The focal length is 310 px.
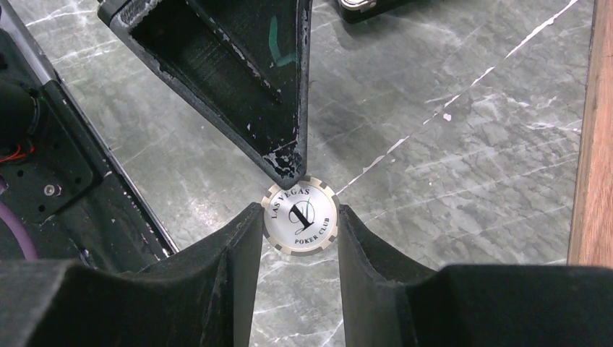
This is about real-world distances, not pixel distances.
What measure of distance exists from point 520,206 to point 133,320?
11.41 inches

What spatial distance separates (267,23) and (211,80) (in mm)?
29

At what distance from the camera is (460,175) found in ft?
0.87

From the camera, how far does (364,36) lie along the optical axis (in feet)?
0.94

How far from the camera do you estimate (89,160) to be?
0.940ft

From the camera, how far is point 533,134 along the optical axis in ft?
0.87

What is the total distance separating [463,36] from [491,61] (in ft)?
0.11

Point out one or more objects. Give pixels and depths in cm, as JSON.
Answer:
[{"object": "white chip", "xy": [301, 216], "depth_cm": 15.2}, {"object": "table", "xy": [470, 144], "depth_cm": 26.7}]

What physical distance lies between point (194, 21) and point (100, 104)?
9.93 inches

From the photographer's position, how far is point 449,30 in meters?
0.28

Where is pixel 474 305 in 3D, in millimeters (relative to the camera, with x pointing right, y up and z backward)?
(16, -13, -31)

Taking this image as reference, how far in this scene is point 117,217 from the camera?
28.0 cm

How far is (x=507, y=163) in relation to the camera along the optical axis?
262 mm

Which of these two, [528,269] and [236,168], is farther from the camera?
[236,168]

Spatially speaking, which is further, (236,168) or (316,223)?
(236,168)

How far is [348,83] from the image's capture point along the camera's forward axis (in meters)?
0.28

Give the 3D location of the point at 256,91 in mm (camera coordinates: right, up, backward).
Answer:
(-21, 30, -118)
